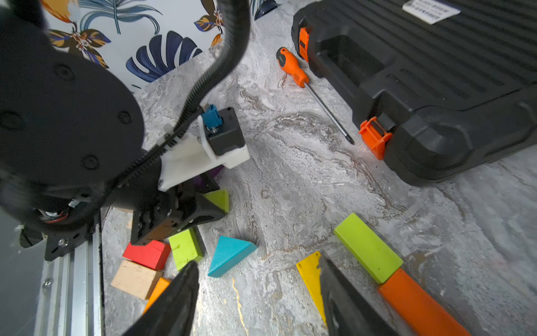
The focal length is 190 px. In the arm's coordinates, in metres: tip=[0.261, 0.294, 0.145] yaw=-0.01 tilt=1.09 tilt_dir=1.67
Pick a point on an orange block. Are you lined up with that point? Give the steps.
Orange block: at (420, 310)
Where the gripper would land if it went straight down: (285, 290)
Offset right in the image ≈ 0.118 m
Offset up in the image ≈ -0.015 m
Image right, in the arm's axes = (cos(yaw), sin(yaw)) = (cos(-0.01), sin(-0.01)) = (1.000, -0.010)
Image up, in the arm's axes = (-sin(yaw), cos(yaw)) = (0.010, 1.000)
Move = offset right × image right + offset up × image up = 0.118 × (1.000, -0.010) + (-0.015) × (0.010, 1.000) = (0.118, -0.016) m
Goal = tip + move = (0.261, 0.294) + (0.118, -0.016) = (0.379, 0.278) m
Distance to move = √(0.118² + (-0.016)²) = 0.119 m
Lined up (within 0.02 m)? 0.119 ≥ 0.02, so no
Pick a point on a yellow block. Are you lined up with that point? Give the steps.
Yellow block: at (308, 266)
Where the gripper would land if it went straight down: (285, 290)
Offset right in the image ≈ 0.027 m
Offset up in the image ≈ 0.019 m
Image right, in the arm's axes = (cos(yaw), sin(yaw)) = (cos(-0.01), sin(-0.01)) = (1.000, -0.010)
Image up, in the arm's axes = (-sin(yaw), cos(yaw)) = (0.010, 1.000)
Move = offset right × image right + offset up × image up = 0.027 × (1.000, -0.010) + 0.019 × (0.010, 1.000) = (0.027, 0.019) m
Goal = tip + move = (0.261, 0.294) + (0.027, 0.019) = (0.288, 0.313) m
Distance to move = √(0.027² + 0.019²) = 0.033 m
Lined up (within 0.02 m)? 0.033 ≥ 0.02, so no
